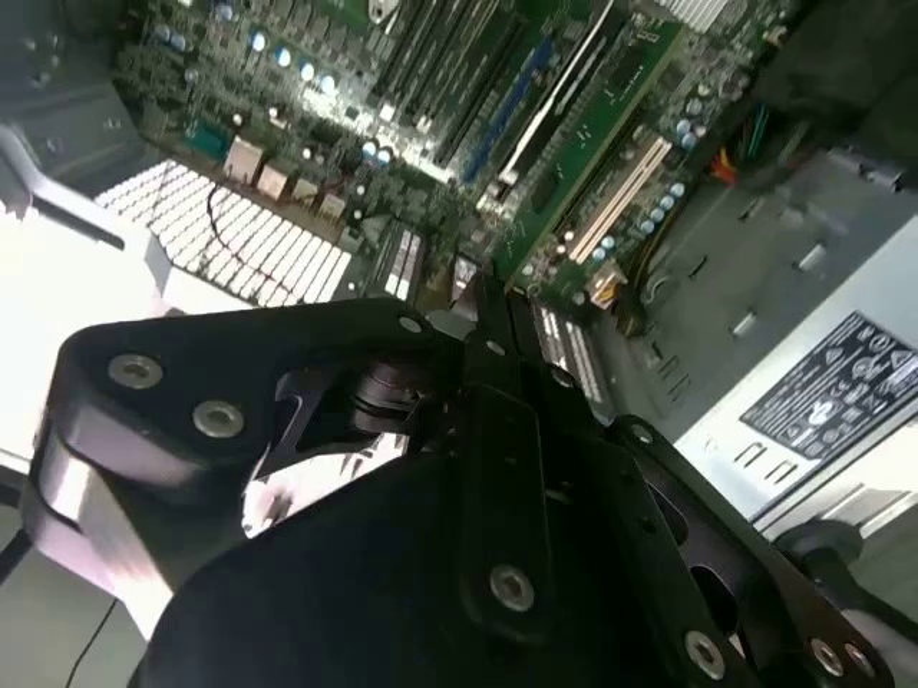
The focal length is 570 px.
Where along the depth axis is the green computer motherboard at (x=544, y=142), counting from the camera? 10 inches.
